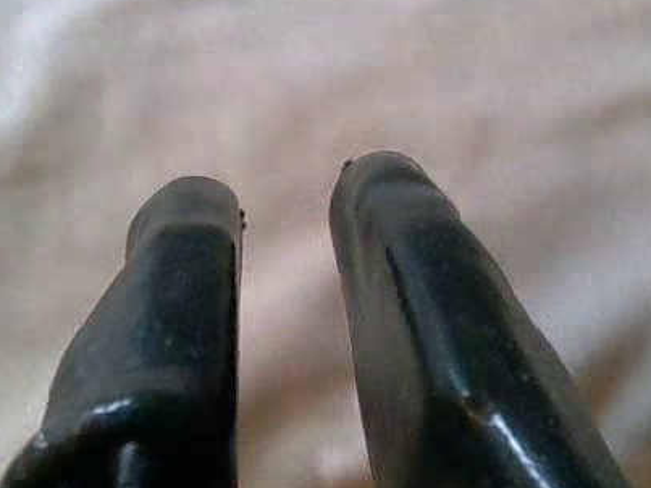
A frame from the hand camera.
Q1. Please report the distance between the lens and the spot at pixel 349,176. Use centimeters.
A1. The spot at pixel 349,176 sits about 10.5 centimeters away.

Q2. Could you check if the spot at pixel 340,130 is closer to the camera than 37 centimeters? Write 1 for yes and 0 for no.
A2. 1

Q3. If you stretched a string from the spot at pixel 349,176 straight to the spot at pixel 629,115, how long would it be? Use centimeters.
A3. roughly 8.0 centimeters

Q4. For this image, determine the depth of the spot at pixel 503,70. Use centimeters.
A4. About 15.6 centimeters from the camera.

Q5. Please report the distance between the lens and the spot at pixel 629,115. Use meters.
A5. The depth is 0.151 meters.

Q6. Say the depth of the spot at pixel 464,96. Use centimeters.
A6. About 15.6 centimeters from the camera.

